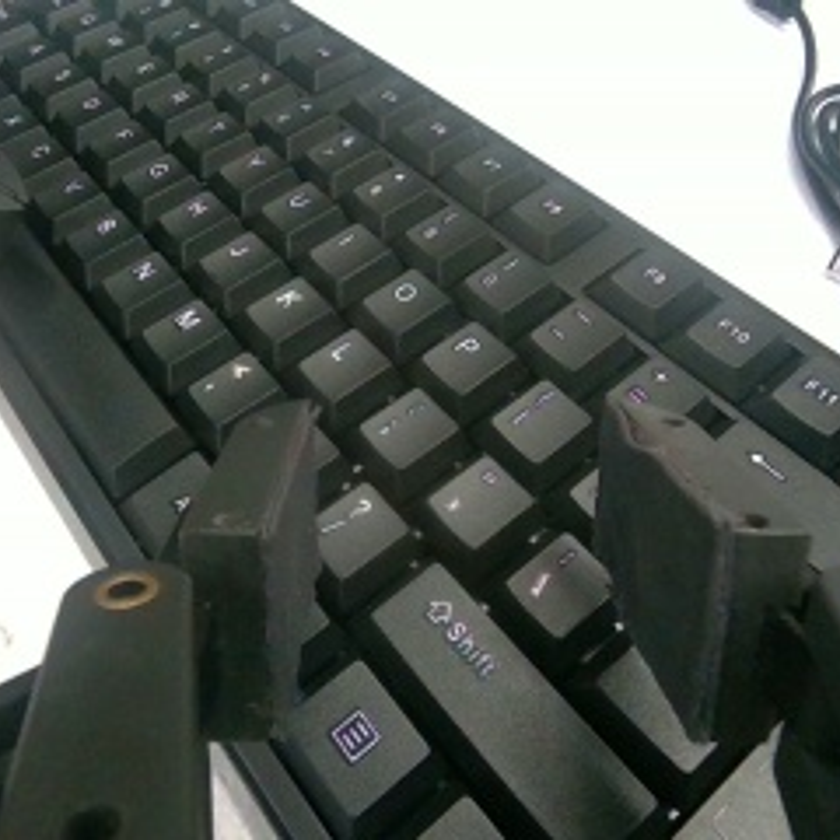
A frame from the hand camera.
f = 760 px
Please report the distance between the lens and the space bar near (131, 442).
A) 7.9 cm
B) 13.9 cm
B
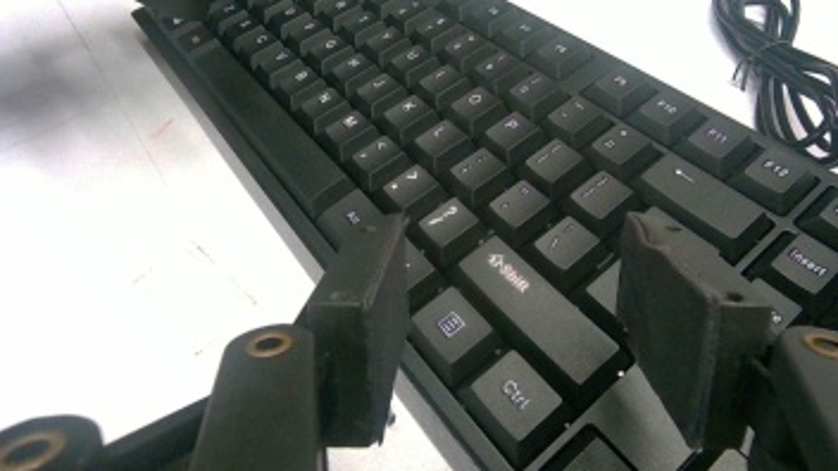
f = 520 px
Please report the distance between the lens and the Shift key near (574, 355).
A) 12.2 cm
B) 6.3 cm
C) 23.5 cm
A
